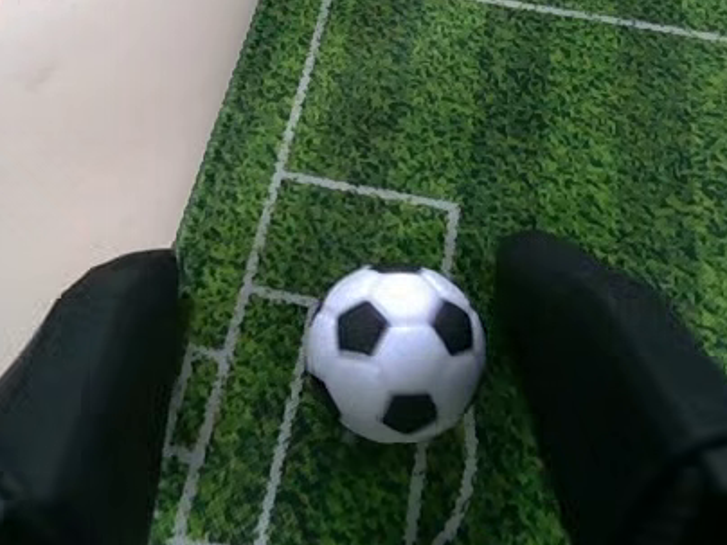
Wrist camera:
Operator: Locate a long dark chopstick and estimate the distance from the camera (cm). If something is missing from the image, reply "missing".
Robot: missing
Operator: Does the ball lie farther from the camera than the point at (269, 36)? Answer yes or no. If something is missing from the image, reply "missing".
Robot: no
